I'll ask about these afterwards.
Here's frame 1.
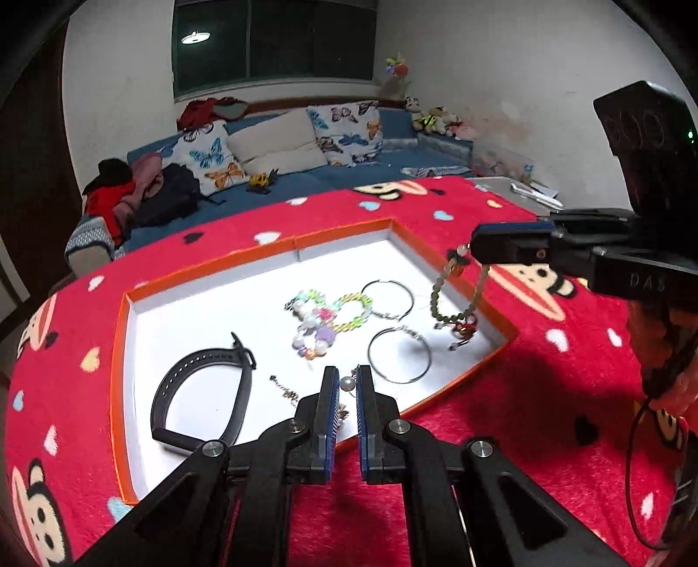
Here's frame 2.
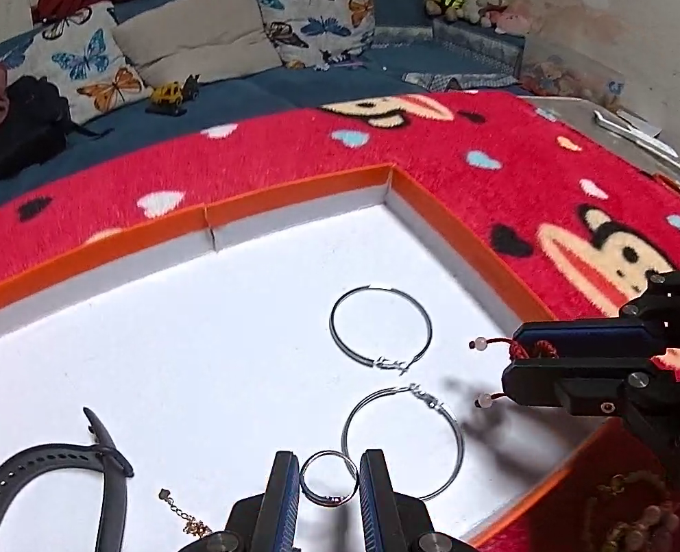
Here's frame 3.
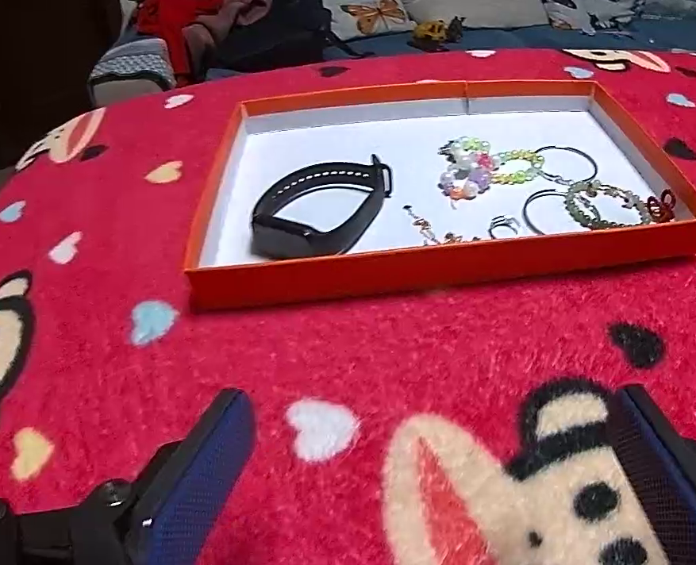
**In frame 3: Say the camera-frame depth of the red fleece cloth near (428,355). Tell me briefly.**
225 millimetres.

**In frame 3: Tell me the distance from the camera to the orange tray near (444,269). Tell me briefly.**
Somewhere near 242 millimetres.

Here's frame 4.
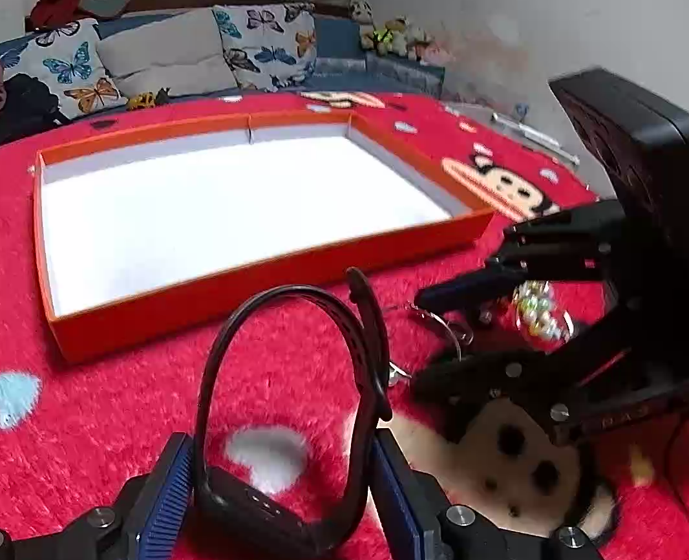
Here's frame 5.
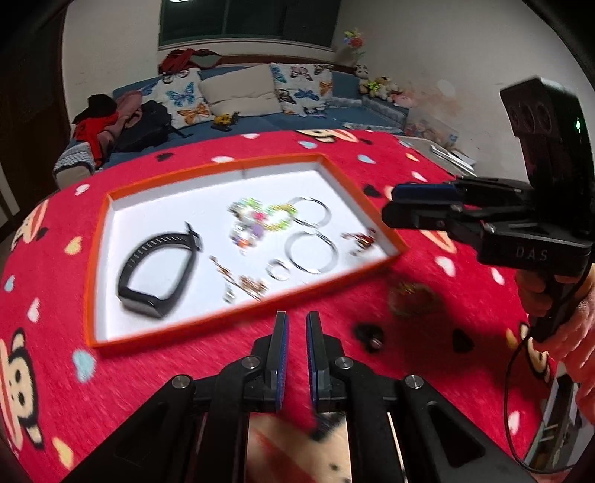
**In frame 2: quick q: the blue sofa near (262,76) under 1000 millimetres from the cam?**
no

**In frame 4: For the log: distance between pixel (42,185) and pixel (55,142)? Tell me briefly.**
Approximately 121 millimetres.

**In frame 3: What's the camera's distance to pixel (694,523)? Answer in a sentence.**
It's roughly 59 millimetres from the lens.

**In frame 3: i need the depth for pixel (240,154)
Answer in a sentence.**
The depth is 362 millimetres.

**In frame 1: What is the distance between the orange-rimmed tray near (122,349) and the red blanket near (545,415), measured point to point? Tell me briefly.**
Roughly 353 millimetres.

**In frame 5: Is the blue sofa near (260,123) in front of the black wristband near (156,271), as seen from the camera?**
no

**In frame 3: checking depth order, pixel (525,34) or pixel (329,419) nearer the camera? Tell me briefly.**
Going with pixel (329,419).

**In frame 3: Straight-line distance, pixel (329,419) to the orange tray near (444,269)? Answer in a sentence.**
That's roughly 94 millimetres.

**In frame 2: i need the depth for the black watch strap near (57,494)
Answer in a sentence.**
The depth is 123 millimetres.

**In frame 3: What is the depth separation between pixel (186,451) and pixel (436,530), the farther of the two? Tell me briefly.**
74 millimetres more distance.

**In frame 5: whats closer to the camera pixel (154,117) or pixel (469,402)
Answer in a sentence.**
It looks like pixel (469,402) is nearer.

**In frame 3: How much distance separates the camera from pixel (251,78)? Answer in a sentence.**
It's roughly 490 millimetres from the lens.

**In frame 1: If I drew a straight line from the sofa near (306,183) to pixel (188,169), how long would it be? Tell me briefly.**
roughly 649 millimetres

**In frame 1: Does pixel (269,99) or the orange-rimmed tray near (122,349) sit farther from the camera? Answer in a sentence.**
Pixel (269,99), it's more distant.

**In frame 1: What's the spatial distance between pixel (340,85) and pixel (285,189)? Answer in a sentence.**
They're about 1771 millimetres apart.

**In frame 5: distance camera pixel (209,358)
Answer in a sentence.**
Pixel (209,358) sits about 151 millimetres away.

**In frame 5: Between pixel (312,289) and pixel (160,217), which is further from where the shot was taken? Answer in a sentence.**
It's pixel (160,217).

